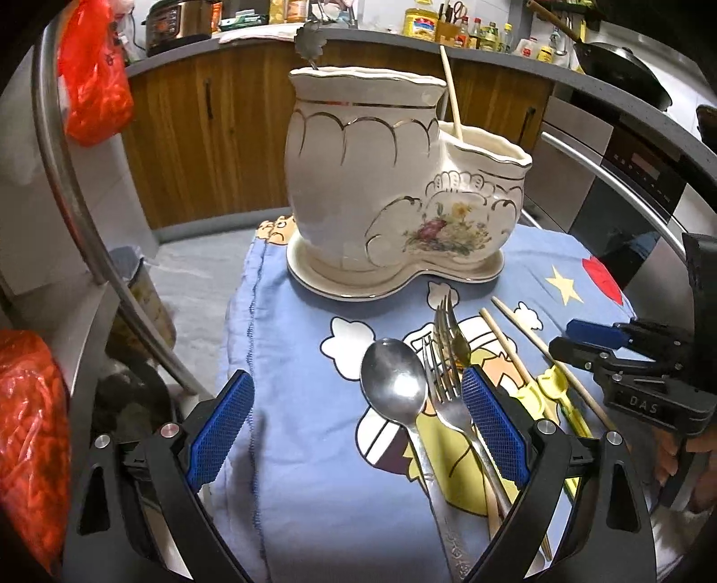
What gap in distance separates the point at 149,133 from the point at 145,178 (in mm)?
188

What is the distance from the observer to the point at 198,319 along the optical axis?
2.563 feet

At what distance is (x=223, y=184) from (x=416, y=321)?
990 millimetres

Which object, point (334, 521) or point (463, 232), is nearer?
point (334, 521)

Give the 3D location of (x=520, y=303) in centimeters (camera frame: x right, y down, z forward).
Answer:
(14.6, 0.6, 21.8)

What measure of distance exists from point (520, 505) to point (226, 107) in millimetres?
1039

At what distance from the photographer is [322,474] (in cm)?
12.2

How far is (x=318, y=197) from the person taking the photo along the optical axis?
0.446ft

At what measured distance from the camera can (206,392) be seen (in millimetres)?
570

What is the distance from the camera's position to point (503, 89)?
1.772 ft

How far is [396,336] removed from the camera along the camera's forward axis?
0.19 m

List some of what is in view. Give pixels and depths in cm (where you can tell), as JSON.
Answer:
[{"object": "white ceramic two-compartment holder", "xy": [358, 189], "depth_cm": 12.6}, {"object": "blue cartoon cloth", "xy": [291, 448], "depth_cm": 12.9}, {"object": "steel fork", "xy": [443, 390], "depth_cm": 16.2}, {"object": "steel spoon", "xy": [395, 385], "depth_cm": 15.6}, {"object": "metal handle", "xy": [309, 43]}, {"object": "oven", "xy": [628, 179]}]

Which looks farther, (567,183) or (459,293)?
(567,183)

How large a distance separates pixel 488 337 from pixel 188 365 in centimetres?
78.4

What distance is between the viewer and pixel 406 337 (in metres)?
0.19

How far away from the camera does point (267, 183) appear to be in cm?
94.7

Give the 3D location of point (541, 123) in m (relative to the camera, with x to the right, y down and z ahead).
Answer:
(0.452, -0.428, 0.472)

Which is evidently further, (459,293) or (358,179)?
(459,293)
